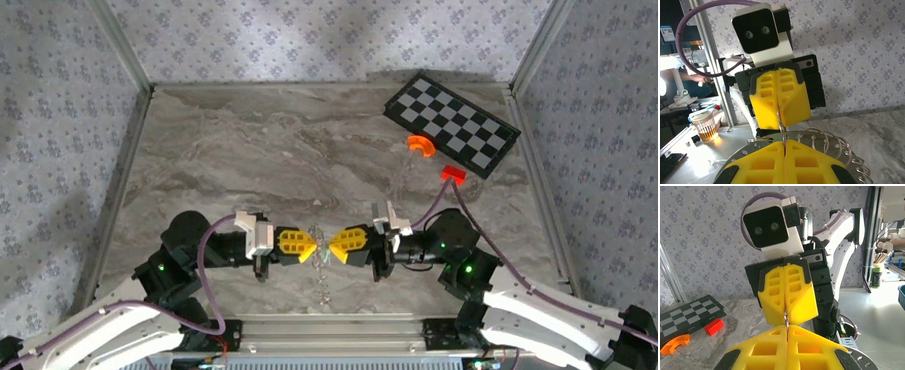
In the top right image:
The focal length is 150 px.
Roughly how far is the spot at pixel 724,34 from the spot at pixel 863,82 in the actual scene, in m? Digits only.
0.674
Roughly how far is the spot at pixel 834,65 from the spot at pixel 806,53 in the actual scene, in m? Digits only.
0.138
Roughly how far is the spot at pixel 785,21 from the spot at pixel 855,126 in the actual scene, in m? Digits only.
0.591
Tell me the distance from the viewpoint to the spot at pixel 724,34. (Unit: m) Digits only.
0.658
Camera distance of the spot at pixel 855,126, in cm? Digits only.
61.7
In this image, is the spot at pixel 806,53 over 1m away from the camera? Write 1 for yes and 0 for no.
0
